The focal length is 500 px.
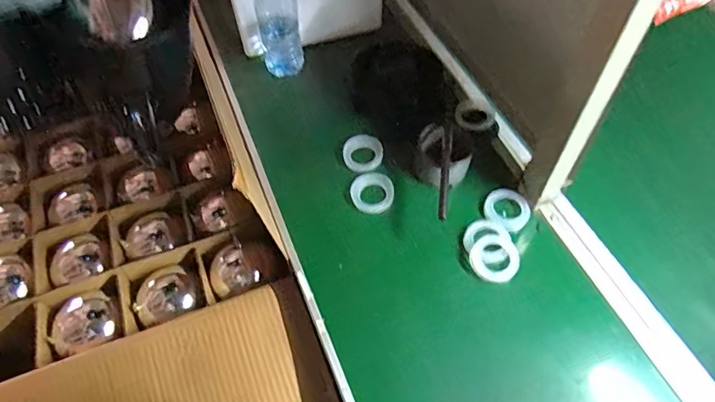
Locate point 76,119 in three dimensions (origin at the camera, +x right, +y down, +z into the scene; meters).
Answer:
(-0.474, -0.137, 0.833)

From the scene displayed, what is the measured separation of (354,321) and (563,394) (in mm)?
260

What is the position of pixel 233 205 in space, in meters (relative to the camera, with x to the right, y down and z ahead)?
(-0.195, 0.006, 0.785)

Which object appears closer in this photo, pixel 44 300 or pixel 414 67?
pixel 44 300

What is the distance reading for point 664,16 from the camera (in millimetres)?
454

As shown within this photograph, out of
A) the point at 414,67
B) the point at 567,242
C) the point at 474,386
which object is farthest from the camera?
the point at 414,67

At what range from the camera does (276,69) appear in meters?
0.838

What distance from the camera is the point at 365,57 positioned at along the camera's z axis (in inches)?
31.89

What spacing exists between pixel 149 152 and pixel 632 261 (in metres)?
0.740

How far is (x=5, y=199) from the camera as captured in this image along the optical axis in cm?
77.5

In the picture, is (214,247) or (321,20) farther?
(321,20)

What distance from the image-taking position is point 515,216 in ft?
2.210

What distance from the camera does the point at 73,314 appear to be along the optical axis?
2.189 feet

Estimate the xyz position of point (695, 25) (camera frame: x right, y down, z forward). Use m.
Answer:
(0.652, -0.339, 0.983)

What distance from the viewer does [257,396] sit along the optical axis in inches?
23.34

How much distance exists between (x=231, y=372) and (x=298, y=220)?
222mm

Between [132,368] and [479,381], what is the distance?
41.5cm

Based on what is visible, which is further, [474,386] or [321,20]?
[321,20]

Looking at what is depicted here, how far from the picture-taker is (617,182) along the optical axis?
734 mm

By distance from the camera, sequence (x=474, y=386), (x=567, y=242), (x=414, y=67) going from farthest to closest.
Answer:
1. (x=414, y=67)
2. (x=567, y=242)
3. (x=474, y=386)

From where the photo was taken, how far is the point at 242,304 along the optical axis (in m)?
0.635

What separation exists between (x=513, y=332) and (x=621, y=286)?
0.163 metres

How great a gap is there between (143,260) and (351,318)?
309 mm
